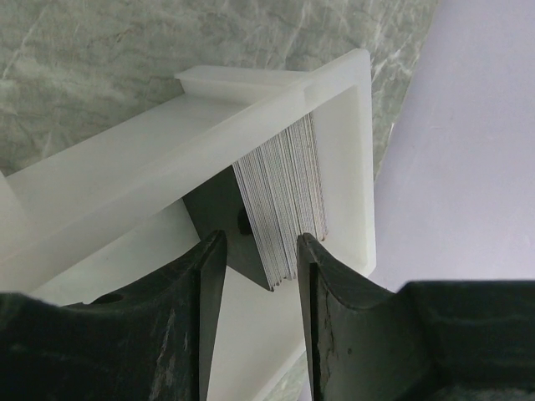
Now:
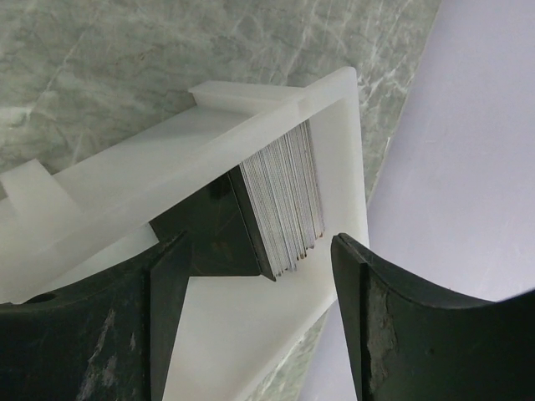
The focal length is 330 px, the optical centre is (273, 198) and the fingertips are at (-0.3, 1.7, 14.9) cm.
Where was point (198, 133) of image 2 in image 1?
[186, 125]
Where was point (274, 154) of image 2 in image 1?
[274, 151]
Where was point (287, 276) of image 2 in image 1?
[285, 285]
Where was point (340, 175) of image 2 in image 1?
[348, 172]
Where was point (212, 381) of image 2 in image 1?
out of view
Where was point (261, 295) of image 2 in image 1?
[258, 304]
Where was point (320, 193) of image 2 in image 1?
[323, 191]
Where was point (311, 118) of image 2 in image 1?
[318, 107]
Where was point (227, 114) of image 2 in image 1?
[220, 103]
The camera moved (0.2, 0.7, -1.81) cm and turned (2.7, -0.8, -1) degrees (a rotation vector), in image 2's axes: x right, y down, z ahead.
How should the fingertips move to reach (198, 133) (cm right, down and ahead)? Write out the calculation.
Same point in image 1: (186, 125)
Lens distortion: small
Corrected for the turn = (186, 125) rotated by (-2.7, 0.8, 1) degrees = (193, 140)
Disparity in y = 140 - 133 = 7 px, too small to triangulate
Estimated depth ≈ 13.7 cm
Right of the camera = (x - centre x) * depth / focal length = (198 - 273) * 13.7 / 330 = -3.1 cm
Down from the camera = (y - centre y) * depth / focal length = (133 - 198) * 13.7 / 330 = -2.7 cm
From the fingertips = (right, down, depth) - fingertips = (-3.1, -2.7, 13.7) - (-0.3, 1.7, 14.9) = (-2.8, -4.4, -1.2) cm
If I closed now, would that point be between the fingertips? no
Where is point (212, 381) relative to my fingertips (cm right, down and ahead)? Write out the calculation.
Same point in image 1: out of view, so can't triangulate
Estimated depth ≈ 15.1 cm
Right of the camera = (x - centre x) * depth / focal length = (212 - 273) * 15.1 / 330 = -2.8 cm
Down from the camera = (y - centre y) * depth / focal length = (381 - 198) * 15.1 / 330 = 8.4 cm
From the fingertips = (right, down, depth) - fingertips = (-2.8, 8.4, 15.1) - (-0.3, 1.7, 14.9) = (-2.5, 6.7, 0.2) cm
If I closed now, would that point be between the fingertips? no
